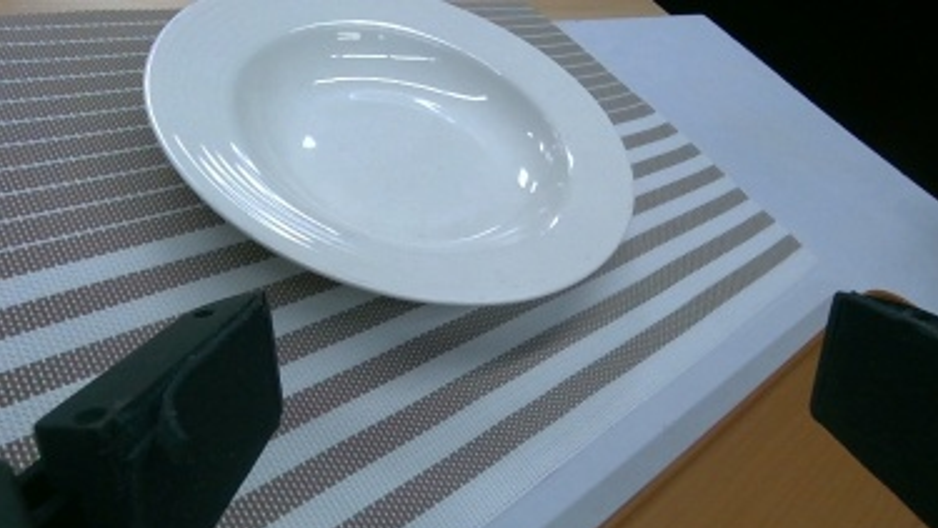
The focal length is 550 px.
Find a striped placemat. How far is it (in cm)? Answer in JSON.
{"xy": [81, 188], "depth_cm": 20.4}
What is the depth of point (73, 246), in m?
0.189
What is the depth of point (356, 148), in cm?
25.6
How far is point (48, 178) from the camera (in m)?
0.202
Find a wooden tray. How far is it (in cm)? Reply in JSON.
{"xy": [769, 526], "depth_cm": 21.1}
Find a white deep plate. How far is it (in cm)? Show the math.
Location: (383, 138)
Opposite edges: (166, 152), (624, 152)
Size in the image = 624 - 166 = 458 px
Physical size: about 20.2 cm
Distance from the camera = focal length * physical size / size in the image = 550 * 20.2 / 458 = 24.3 cm
